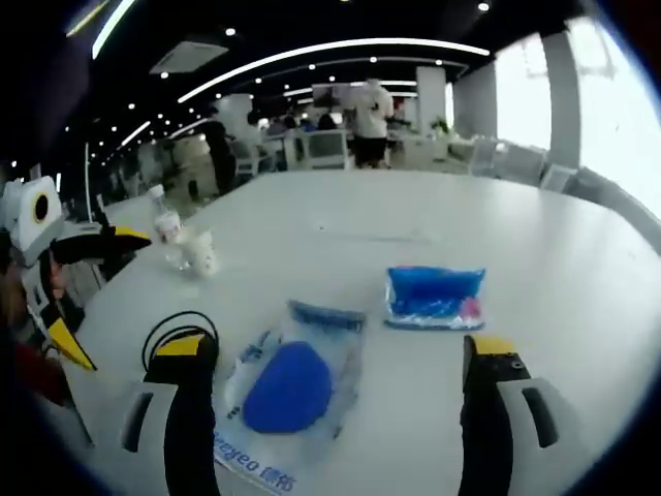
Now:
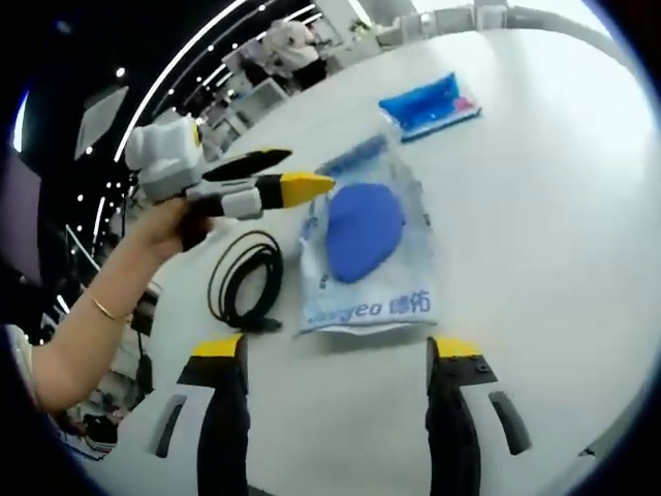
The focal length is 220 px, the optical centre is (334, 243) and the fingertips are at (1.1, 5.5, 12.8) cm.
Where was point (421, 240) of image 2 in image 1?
[321, 443]
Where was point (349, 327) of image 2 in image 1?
[228, 464]
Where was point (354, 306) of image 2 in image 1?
[240, 452]
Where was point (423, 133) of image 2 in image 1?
[411, 326]
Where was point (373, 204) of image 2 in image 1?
[308, 381]
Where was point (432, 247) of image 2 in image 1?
[324, 454]
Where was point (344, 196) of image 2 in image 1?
[291, 353]
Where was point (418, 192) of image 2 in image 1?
[349, 404]
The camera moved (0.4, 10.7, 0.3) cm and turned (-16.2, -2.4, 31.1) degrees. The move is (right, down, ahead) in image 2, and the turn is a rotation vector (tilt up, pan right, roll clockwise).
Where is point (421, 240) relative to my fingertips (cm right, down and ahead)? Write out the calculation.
Match in image 1: (321, 443)
Lens distortion: too large to triangulate
Estimated depth ≈ 15.6 cm
Right of the camera ≈ 6.5 cm
Down from the camera ≈ -0.3 cm
From the fingertips = (right, down, depth) - fingertips = (6.5, -0.3, 15.6) - (1.1, 5.5, 12.8) = (5.4, -5.8, 2.8) cm
Between the fingers? no
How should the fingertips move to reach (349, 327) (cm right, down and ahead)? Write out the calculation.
Match in image 1: (228, 464)
Lens distortion: too large to triangulate
Estimated depth ≈ 13.4 cm
Right of the camera ≈ 0.9 cm
Down from the camera ≈ 5.4 cm
From the fingertips = (right, down, depth) - fingertips = (0.9, 5.4, 13.4) - (1.1, 5.5, 12.8) = (-0.2, -0.1, 0.6) cm
Between the fingers? maybe
